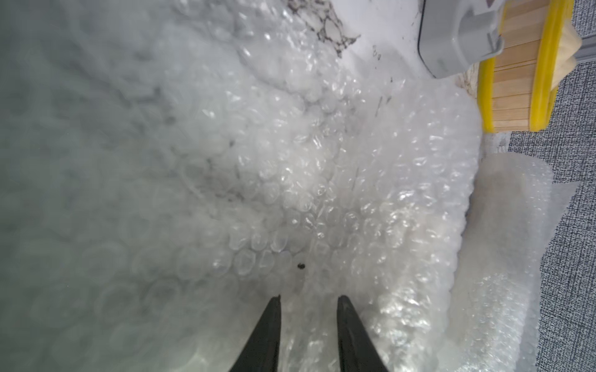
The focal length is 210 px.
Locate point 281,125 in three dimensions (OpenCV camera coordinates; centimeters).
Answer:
(-0.9, -2.6, 9.3)

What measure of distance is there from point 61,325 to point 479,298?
35.1cm

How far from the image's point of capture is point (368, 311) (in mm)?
105

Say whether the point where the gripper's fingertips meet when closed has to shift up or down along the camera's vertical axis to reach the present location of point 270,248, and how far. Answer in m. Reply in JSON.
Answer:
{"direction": "up", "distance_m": 0.024}

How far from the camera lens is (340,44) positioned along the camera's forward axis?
4.25 inches

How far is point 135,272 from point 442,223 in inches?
5.19

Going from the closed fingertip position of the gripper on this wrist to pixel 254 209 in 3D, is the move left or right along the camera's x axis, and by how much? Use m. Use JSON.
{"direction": "left", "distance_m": 0.021}

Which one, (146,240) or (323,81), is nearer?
(146,240)

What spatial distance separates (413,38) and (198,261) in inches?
7.50

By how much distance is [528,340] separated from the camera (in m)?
0.24

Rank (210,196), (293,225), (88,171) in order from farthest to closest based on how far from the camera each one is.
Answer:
(293,225), (210,196), (88,171)

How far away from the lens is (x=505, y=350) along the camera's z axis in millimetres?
228

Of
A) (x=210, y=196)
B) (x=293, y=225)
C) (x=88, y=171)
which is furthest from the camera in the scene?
(x=293, y=225)

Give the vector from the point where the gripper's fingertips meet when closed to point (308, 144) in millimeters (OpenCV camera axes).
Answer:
(3, -71, 8)

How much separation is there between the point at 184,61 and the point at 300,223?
7.7 cm

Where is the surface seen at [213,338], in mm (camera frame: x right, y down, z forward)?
(-37, 59, 87)

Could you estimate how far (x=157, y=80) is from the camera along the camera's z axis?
0.06 m

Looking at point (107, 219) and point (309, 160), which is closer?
point (107, 219)

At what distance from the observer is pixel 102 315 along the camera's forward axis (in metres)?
0.06

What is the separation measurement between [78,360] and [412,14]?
231mm

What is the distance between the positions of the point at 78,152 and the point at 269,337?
0.08m

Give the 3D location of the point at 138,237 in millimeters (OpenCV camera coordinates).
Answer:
(-53, 15, 67)

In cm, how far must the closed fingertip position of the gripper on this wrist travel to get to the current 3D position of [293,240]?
2.8

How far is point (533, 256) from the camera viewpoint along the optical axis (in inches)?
9.89

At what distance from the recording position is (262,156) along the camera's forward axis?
0.295 ft

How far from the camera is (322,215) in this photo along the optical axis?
11.1cm

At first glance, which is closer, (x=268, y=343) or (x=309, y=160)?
(x=268, y=343)
